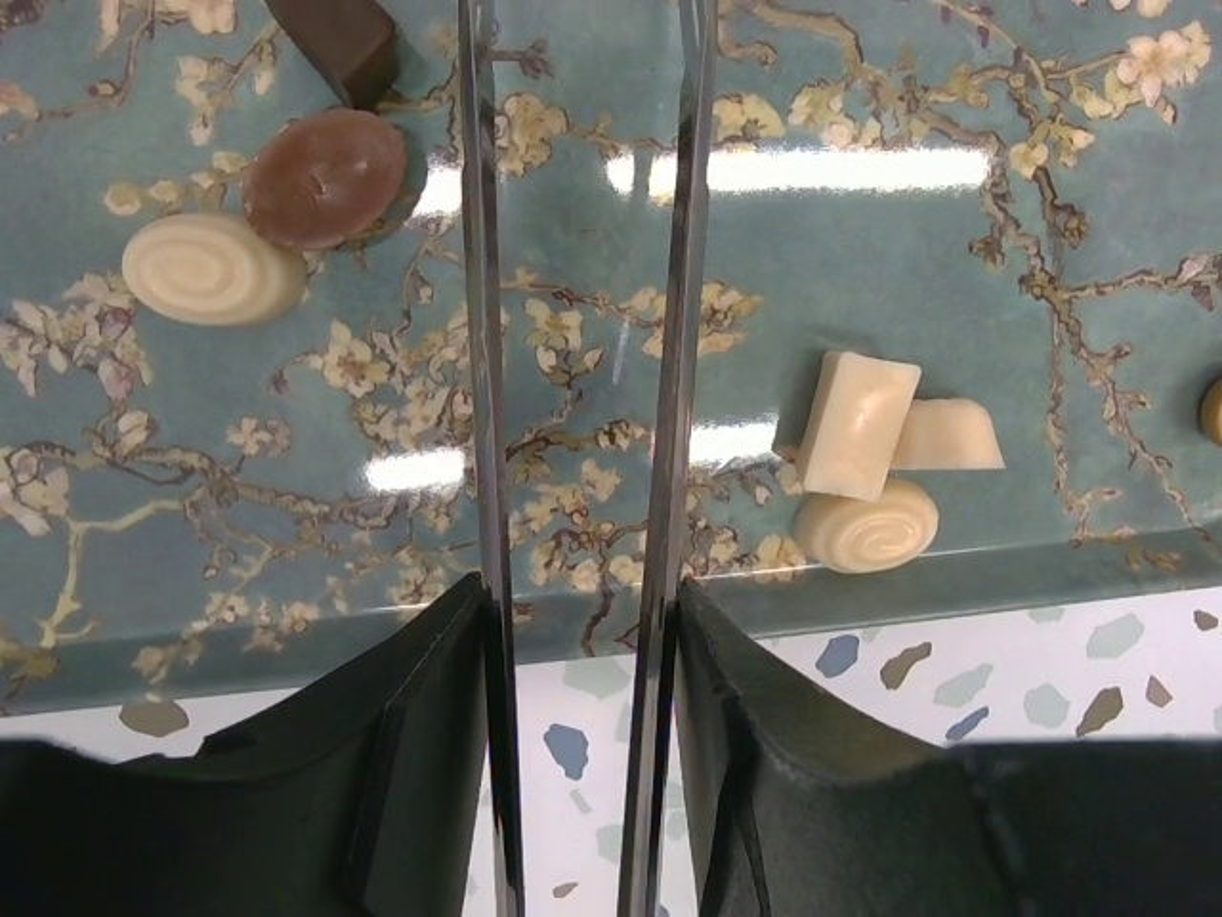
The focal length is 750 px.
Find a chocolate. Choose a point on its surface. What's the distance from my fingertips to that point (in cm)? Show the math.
Where the fingertips would meet: pixel (582, 587), depth ≈ 14.8 cm
Chocolate: pixel (325, 180), depth ≈ 15.3 cm
Forward = object depth − fingertip depth = 15.3 − 14.8 = 0.5 cm
Right of the fingertips ≈ -5.4 cm
Down from the fingertips ≈ -8.3 cm
Distance = √(forward² + right² + down²) = √(0.5² + (-5.4)² + (-8.3)²) = 9.9 cm
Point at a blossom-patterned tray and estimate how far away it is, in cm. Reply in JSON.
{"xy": [969, 191], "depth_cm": 18.5}
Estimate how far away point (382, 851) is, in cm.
7.3
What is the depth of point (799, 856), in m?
0.050
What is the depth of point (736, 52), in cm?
17.1
